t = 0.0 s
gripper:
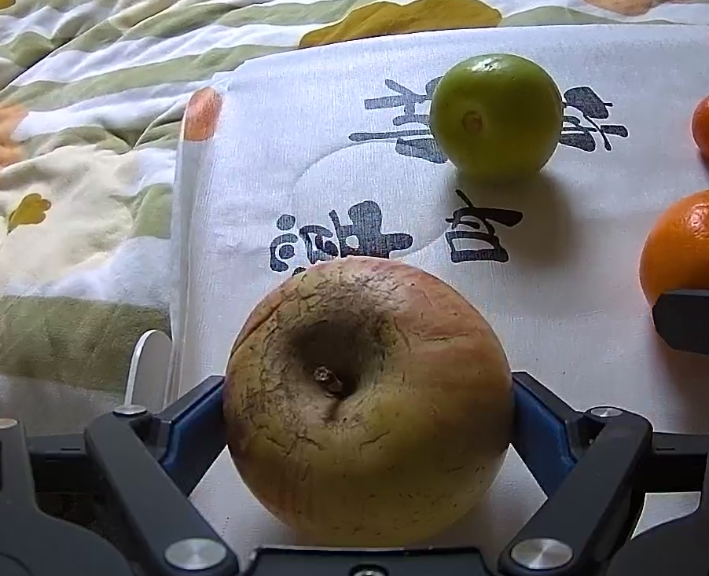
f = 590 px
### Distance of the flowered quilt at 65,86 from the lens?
Looks like 28.7 inches.

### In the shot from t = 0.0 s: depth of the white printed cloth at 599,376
It's about 7.1 inches away.

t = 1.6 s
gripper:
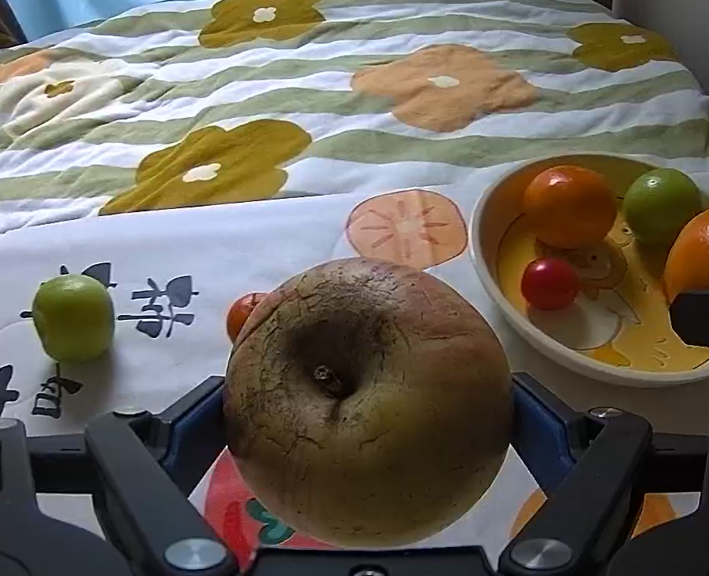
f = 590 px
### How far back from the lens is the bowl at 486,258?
Depth: 13.3 inches.

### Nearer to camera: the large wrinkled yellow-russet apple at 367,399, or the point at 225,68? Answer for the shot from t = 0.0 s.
The large wrinkled yellow-russet apple at 367,399, I think.

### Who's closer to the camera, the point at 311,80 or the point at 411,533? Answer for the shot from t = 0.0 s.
I'd say the point at 411,533.

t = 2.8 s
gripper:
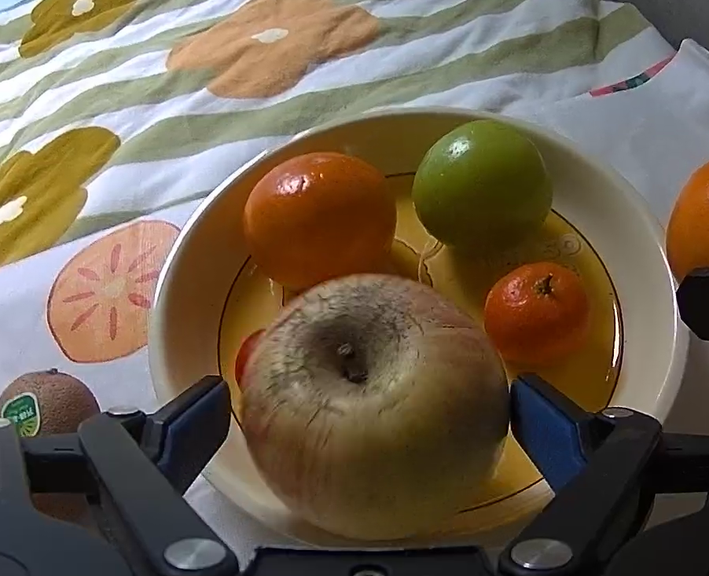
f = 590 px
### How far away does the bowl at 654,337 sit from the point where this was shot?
It's roughly 7.5 inches from the lens.

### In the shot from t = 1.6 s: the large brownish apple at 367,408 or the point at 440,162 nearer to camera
the large brownish apple at 367,408

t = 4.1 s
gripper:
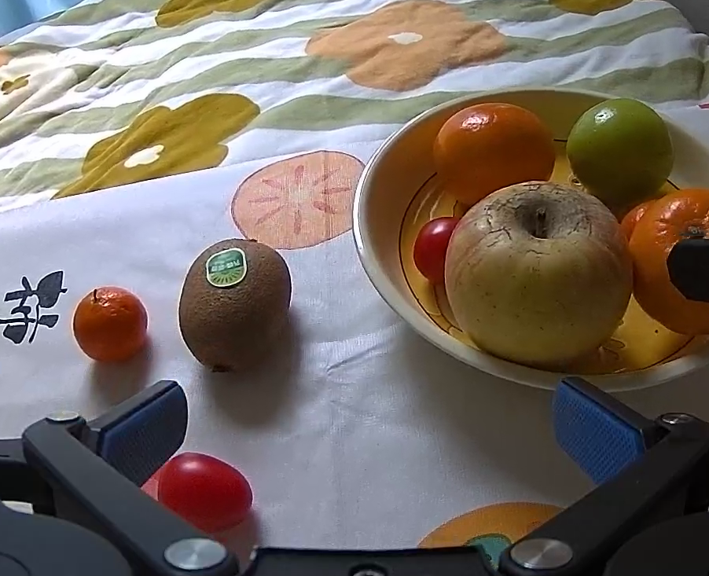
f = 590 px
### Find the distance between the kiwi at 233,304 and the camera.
I'd estimate 9.5 inches.

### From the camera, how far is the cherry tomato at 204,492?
It's 7.8 inches away.

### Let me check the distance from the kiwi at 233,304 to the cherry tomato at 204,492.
~3.1 inches

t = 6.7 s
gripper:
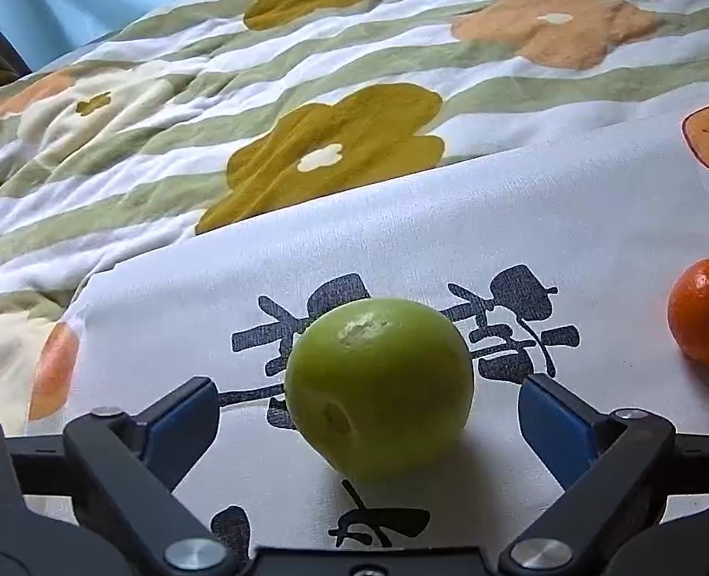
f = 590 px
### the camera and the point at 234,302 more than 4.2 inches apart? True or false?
true

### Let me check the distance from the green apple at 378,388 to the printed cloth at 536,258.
4.1 inches or so.

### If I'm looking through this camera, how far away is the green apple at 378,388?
It's roughly 5.9 inches from the lens.

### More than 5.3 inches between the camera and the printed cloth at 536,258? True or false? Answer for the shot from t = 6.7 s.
true

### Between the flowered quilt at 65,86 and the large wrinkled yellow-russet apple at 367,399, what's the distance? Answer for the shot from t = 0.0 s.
31.6 inches or so.

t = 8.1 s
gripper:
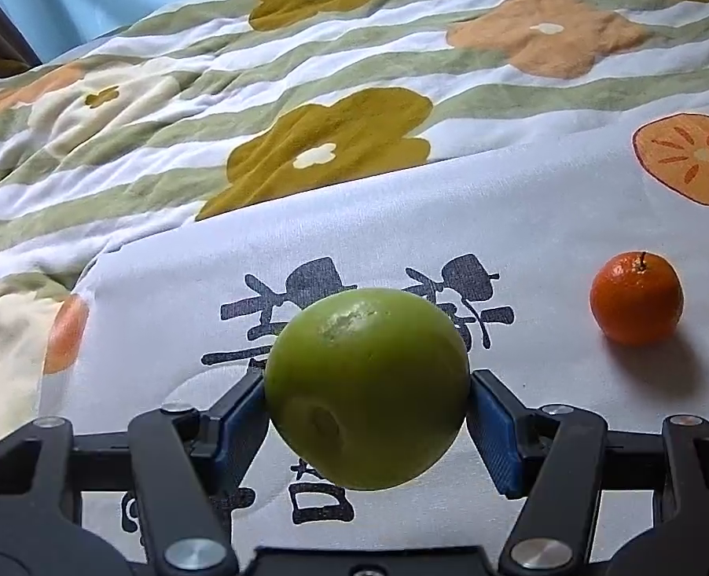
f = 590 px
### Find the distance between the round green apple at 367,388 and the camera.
I'd estimate 4.8 inches.

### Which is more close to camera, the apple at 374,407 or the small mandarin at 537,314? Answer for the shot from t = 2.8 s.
The apple is nearer.

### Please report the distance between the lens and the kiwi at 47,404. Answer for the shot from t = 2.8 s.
Around 7.7 inches.

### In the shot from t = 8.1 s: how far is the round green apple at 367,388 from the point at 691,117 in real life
11.5 inches or so.

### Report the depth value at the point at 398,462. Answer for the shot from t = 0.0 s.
That's 4.4 inches.

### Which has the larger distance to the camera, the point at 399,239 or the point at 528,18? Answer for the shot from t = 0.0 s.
The point at 528,18 is the more distant one.

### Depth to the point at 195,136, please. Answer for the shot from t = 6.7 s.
Estimated at 29.0 inches.

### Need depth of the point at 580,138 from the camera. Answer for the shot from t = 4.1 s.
The depth is 10.6 inches.

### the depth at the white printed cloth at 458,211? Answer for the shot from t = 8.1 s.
Roughly 11.0 inches from the viewpoint.

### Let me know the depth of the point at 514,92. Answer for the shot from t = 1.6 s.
The depth is 34.4 inches.

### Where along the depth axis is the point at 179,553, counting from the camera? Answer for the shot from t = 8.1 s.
The depth is 2.5 inches.

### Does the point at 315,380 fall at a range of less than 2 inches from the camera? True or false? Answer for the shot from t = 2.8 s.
false

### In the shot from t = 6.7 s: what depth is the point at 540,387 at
That's 5.2 inches.

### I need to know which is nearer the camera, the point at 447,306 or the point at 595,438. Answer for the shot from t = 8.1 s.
The point at 595,438 is the nearer one.

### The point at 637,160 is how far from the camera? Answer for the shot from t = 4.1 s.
Roughly 10.2 inches.

